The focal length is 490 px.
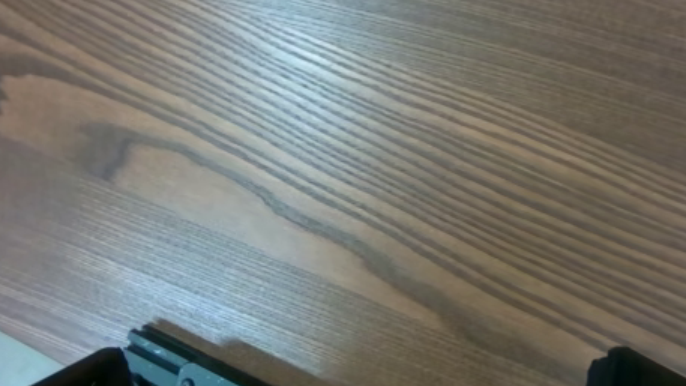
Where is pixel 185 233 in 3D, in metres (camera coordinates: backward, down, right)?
(-0.359, 0.030, -0.114)

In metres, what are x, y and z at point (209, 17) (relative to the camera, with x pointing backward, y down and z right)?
(-0.363, -0.128, -0.097)

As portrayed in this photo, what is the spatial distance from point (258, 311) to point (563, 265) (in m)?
0.20

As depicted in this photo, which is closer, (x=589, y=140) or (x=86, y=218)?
(x=589, y=140)

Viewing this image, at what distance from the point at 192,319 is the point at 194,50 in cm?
19.5

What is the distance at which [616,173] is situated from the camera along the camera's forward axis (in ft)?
0.95

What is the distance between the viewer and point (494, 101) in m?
0.31

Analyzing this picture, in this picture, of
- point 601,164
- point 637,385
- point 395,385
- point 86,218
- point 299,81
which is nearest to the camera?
point 637,385

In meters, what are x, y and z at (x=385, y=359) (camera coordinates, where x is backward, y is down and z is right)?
(-0.319, 0.110, 0.028)

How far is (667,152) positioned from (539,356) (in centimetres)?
14.8

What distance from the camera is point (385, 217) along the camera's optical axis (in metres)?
0.33

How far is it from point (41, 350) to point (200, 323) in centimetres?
13.7

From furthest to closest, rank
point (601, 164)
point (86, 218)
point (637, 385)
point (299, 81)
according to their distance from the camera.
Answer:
point (86, 218) > point (299, 81) > point (601, 164) > point (637, 385)

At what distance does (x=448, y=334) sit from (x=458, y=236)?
0.209ft

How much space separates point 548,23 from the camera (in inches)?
12.02

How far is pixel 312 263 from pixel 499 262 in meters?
0.12

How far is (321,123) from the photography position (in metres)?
0.34

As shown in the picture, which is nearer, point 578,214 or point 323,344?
point 578,214

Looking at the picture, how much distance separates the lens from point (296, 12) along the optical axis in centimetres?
34.7

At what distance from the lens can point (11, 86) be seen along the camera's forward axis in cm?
40.2

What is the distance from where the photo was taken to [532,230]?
301 millimetres

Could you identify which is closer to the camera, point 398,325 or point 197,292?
point 398,325

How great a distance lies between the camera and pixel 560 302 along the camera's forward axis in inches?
11.61
